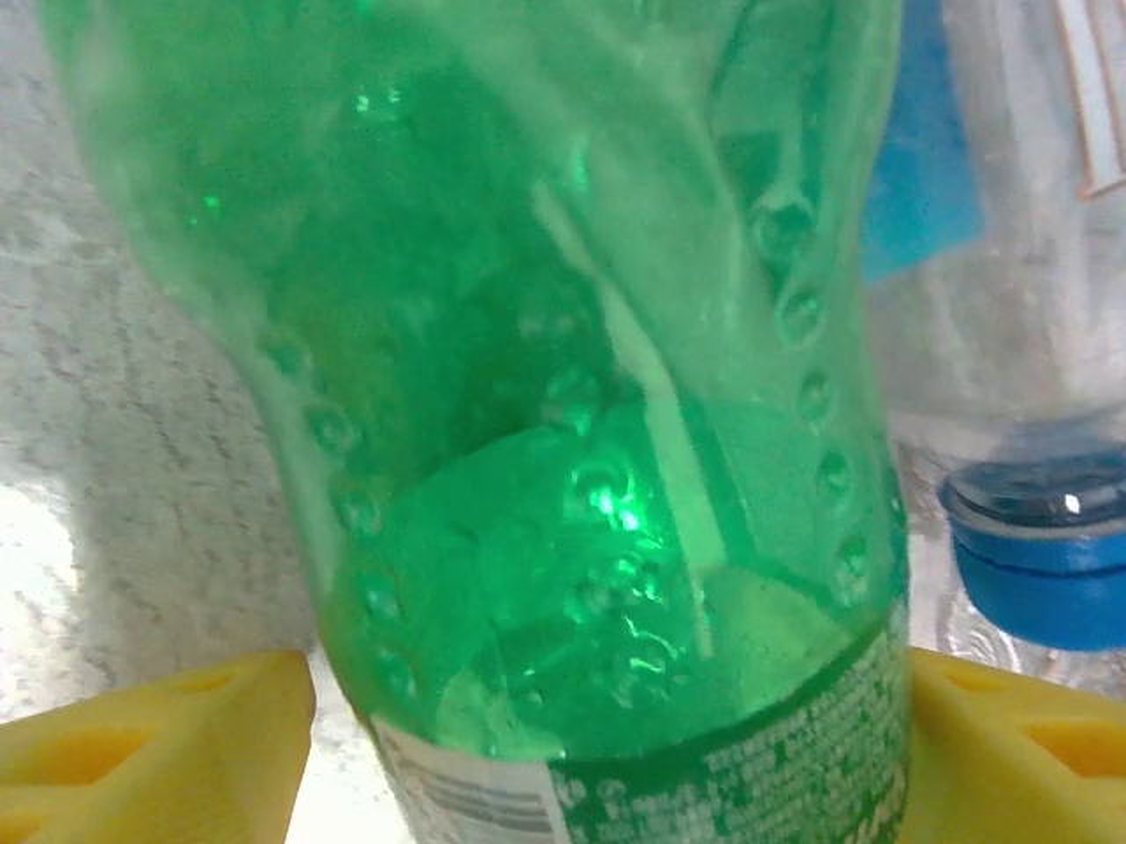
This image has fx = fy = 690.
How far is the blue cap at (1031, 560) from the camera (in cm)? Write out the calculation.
Physical size ≈ 2.6 cm
Endpoints: (1031, 459), (1031, 642)
Size in pixels = 642 - 459 = 183 px
Distance from the camera = focal length × physical size / size in pixels = 690 × 2.6 / 183 = 9.8 cm
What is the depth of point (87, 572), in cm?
9.0
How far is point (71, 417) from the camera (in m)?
0.086
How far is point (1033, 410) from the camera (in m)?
0.142
